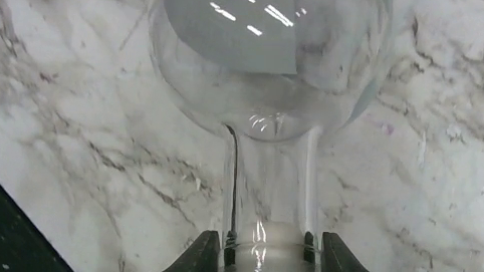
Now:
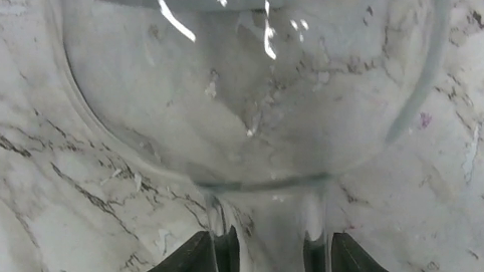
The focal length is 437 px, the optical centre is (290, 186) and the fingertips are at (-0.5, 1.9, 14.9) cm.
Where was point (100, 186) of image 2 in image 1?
[171, 188]
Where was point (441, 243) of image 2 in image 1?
[409, 214]
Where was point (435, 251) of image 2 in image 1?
[405, 220]
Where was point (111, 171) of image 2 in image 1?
[180, 177]
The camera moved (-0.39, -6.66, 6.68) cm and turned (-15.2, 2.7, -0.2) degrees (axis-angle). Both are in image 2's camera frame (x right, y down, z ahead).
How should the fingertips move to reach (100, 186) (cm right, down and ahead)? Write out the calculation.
Same point in image 1: (171, 188)
Lens distortion: small
Corrected for the turn = (171, 188) rotated by (15.2, -2.7, 0.2) degrees = (144, 68)
Parallax in y = 68 - 186 = -118 px
Pixels from centre = 68 - 186 = -118 px
Depth = (focal length × move down - pixels from centre × move ahead) / parallax = (437 × (-6.66) - (-118) × 6.68) / (-118) = (-2910.42 - (-788.24)) / (-118) = -2122.18 / (-118) = 18.0 cm
Right of the camera = (x - centre x) × depth / focal length = (100 - 290) × 18.0 / 437 = -7.8 cm
Down from the camera = (y - centre y) × depth / focal length = (186 - 186) × 18.0 / 437 = 0.0 cm
From the fingertips = (right, down, depth) - fingertips = (-7.8, 0.0, 18.0) - (-0.5, 1.9, 14.9) = (-7.3, -1.9, 3.1) cm
Between the fingers? no
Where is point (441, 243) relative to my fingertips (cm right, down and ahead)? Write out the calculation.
Same point in image 1: (409, 214)
Lens distortion: small
Corrected for the turn = (409, 214) rotated by (15.2, -2.7, 0.2) degrees = (389, 98)
Parallax in y = 98 - 243 = -145 px
Pixels from centre = 98 - 186 = -88 px
Depth = (focal length × move down - pixels from centre × move ahead) / parallax = (437 × (-6.66) - (-88) × 6.68) / (-145) = (-2910.42 - (-587.84)) / (-145) = -2322.58 / (-145) = 16.0 cm
Right of the camera = (x - centre x) × depth / focal length = (441 - 290) × 16.0 / 437 = 5.5 cm
Down from the camera = (y - centre y) × depth / focal length = (243 - 186) × 16.0 / 437 = 2.1 cm
From the fingertips = (right, down, depth) - fingertips = (5.5, 2.1, 16.0) - (-0.5, 1.9, 14.9) = (6.0, 0.2, 1.1) cm
Between the fingers? no
